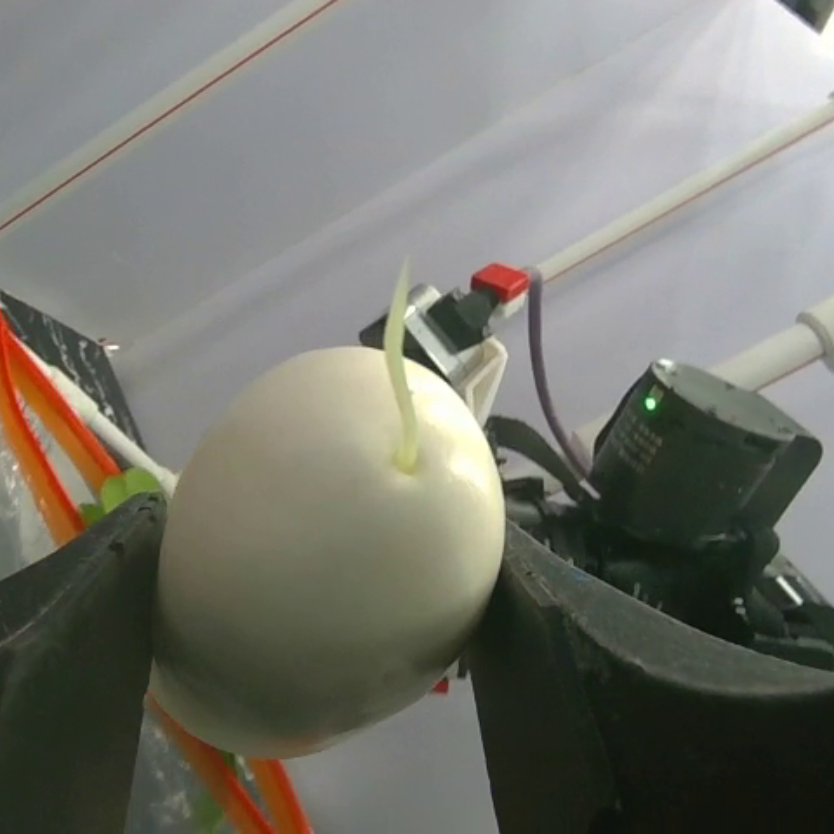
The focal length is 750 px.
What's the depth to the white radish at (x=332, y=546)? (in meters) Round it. Close to 0.11 meters.
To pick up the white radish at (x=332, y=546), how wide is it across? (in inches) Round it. I'd say 3 inches.
